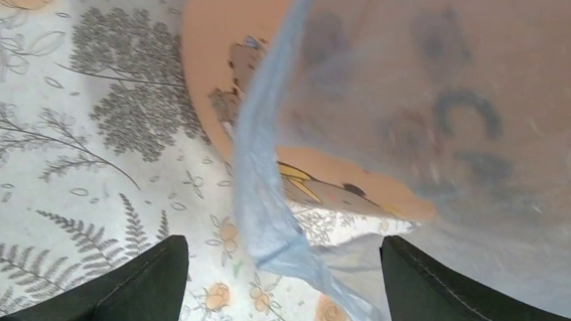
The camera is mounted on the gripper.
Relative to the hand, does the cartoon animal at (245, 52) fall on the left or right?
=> Left
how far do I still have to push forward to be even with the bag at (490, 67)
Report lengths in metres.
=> Roughly 0.021 m
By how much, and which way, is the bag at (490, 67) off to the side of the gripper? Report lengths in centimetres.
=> Right by 5.7 cm
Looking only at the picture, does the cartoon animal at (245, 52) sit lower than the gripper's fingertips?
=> No
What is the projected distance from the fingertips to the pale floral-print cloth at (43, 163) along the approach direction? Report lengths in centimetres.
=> Roughly 7.1 cm
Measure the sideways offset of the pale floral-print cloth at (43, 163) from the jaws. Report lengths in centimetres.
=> Left by 12.8 cm
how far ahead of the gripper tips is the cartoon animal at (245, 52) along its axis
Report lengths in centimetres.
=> Roughly 10.3 cm
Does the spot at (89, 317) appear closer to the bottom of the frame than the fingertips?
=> Yes
